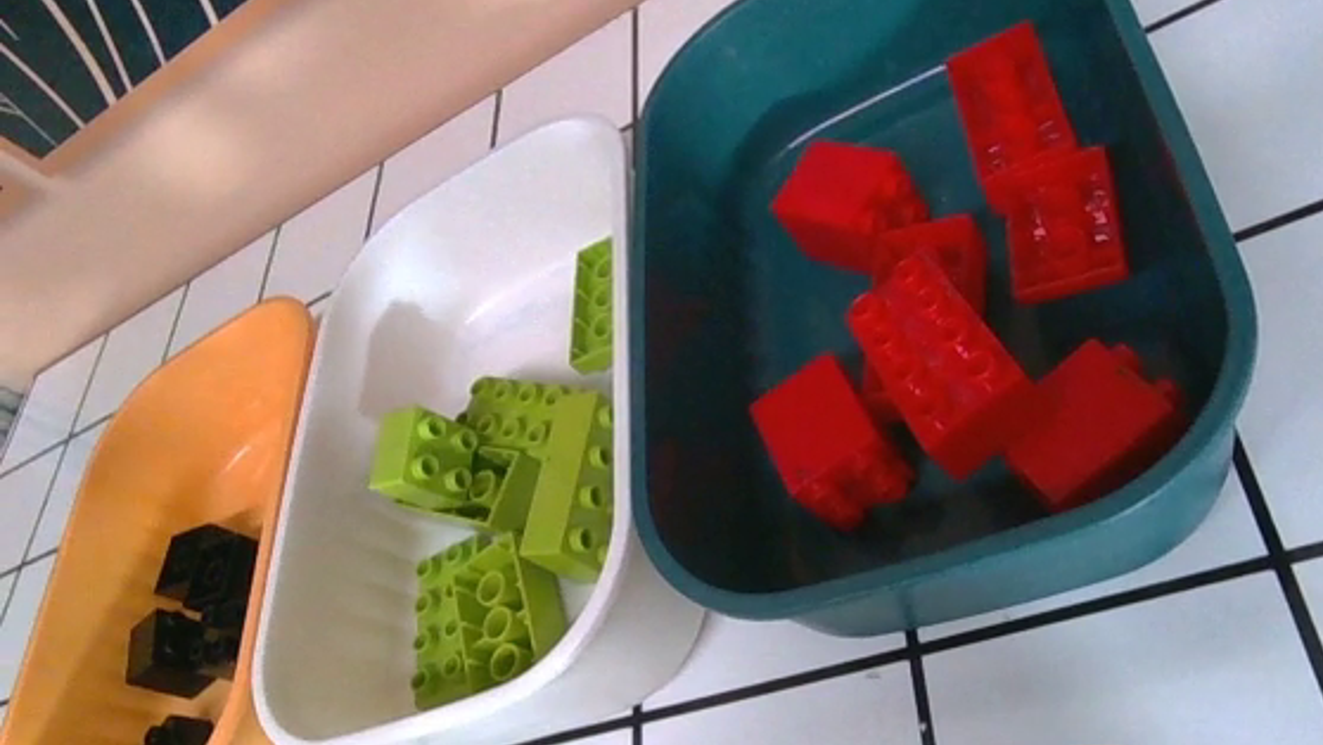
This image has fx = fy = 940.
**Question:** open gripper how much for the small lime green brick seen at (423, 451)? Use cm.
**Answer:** 3.5

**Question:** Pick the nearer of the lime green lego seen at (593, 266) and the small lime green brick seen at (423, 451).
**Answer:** small lime green brick

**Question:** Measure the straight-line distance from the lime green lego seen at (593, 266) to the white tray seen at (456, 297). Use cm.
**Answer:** 7.9

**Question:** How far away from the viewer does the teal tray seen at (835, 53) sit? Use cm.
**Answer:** 36.0

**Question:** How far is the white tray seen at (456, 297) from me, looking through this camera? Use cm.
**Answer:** 44.3

